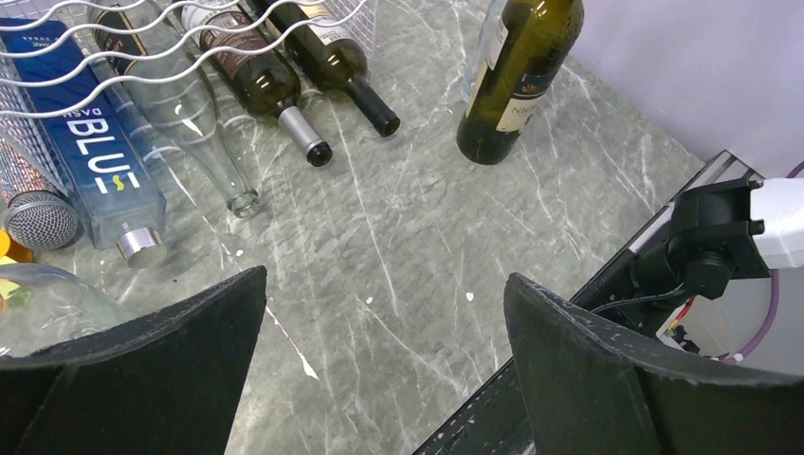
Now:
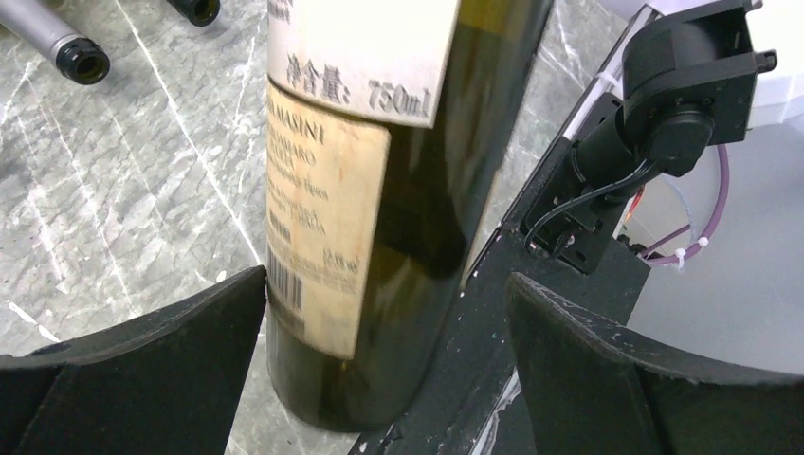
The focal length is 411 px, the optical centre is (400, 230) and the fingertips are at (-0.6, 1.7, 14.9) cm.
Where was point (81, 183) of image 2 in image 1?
[298, 224]
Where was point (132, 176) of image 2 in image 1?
[326, 225]
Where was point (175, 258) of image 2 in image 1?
[344, 282]
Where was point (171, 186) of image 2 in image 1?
[347, 235]
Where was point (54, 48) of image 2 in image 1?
[308, 147]
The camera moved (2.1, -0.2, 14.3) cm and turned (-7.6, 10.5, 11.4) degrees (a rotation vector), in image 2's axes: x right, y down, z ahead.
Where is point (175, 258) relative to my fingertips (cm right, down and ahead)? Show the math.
Same point in image 1: (344, 282)
Lens distortion: small
With the camera's turn undone = (344, 282) rotated by (7.6, -10.5, -11.4) degrees = (272, 246)
Parallax in x = 272 − 175 = 97 px
Pixels from centre = 272 − 400 = -128 px
Depth = (focal length × move right − pixels from centre × move ahead) / parallax = (411 × 2.1 − (-128) × 14.3) / 97 = (863.1 − (-1830.4)) / 97 = 2693.5 / 97 = 27.8 cm
Right of the camera = (x − centre x) × depth / focal length = (175 − 400) × 27.8 / 411 = -15.2 cm
Down from the camera = (y − centre y) × depth / focal length = (258 − 230) × 27.8 / 411 = 1.9 cm
Offset = (right, down, depth) − fingertips = (-15.2, 1.9, 27.8) − (-0.6, 1.7, 14.9) = (-14.6, 0.2, 12.9) cm
Would closing now pinch that exact spot? no
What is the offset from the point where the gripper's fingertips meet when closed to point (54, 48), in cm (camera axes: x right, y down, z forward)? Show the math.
Same point in image 1: (308, 147)
Lens distortion: small
With the camera's turn undone = (308, 147) rotated by (7.6, -10.5, -11.4) degrees = (198, 111)
Parallax in x = 198 − 54 = 144 px
Pixels from centre = 198 − 400 = -202 px
Depth = (focal length × move right − pixels from centre × move ahead) / parallax = (411 × 2.1 − (-202) × 14.3) / 144 = (863.1 − (-2888.6)) / 144 = 3751.7 / 144 = 26.1 cm
Right of the camera ≈ -22.3 cm
Down from the camera ≈ -11.6 cm
Offset = (right, down, depth) − fingertips = (-22.3, -11.6, 26.1) − (-0.6, 1.7, 14.9) = (-21.7, -13.3, 11.2) cm
Would closing now pinch that exact spot? no
